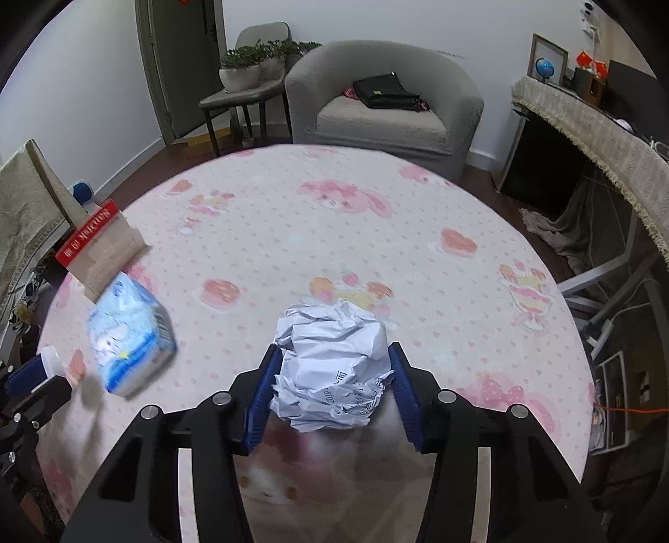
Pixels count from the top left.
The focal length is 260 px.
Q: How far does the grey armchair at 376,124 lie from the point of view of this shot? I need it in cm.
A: 77.1
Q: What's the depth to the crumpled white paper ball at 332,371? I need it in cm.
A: 9.0
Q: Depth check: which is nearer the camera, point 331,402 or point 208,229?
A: point 331,402
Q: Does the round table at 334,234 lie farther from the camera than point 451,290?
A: Yes
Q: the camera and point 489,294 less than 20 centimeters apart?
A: Yes
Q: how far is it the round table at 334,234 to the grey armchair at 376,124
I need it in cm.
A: 79.8
